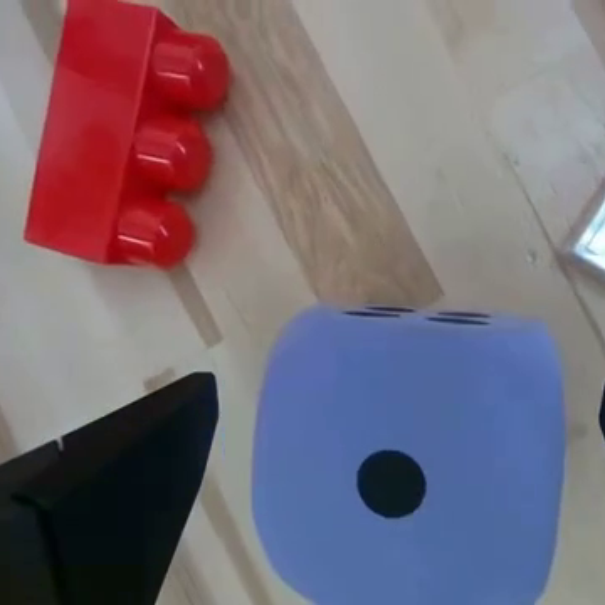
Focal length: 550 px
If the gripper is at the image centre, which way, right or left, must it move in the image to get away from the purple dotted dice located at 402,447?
Left
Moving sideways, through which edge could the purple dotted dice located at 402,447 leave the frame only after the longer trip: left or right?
Left
